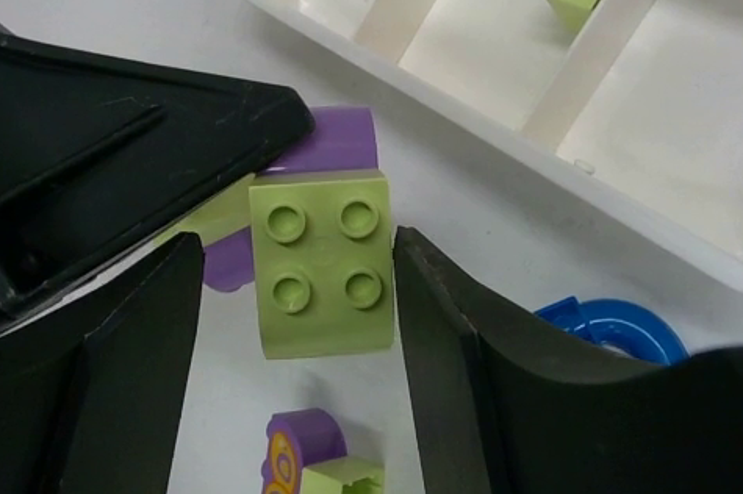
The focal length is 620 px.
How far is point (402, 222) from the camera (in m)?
0.28
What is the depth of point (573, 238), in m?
0.23
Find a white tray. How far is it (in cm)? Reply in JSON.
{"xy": [714, 96], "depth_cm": 20.8}
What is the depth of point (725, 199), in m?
0.20
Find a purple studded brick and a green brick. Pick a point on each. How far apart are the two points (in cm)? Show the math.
Purple studded brick: pixel (313, 433), depth: about 25.6 cm
Green brick: pixel (321, 225), depth: about 14.1 cm
Offset across the image: about 9.8 cm
Depth offset = 25.6 - 14.1 = 11.5 cm
Total distance = sqrt(offset across the image^2 + depth offset^2) = sqrt(9.8^2 + 11.5^2) = 15.1 cm
